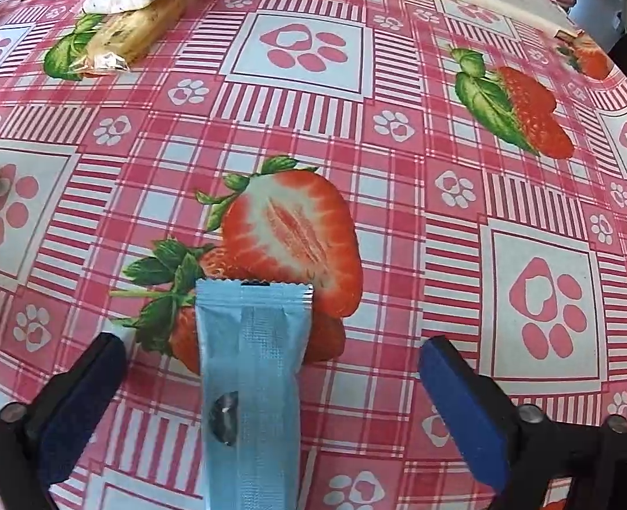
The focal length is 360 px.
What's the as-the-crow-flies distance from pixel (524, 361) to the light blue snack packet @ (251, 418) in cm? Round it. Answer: Around 11 cm.
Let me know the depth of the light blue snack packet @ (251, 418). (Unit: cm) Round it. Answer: Around 9 cm.
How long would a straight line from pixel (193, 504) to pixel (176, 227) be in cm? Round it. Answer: Around 10 cm.
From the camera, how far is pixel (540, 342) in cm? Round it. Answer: Around 12 cm.
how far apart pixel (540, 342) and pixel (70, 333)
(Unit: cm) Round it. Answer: Around 18 cm.
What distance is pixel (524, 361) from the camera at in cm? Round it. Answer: Around 12 cm.
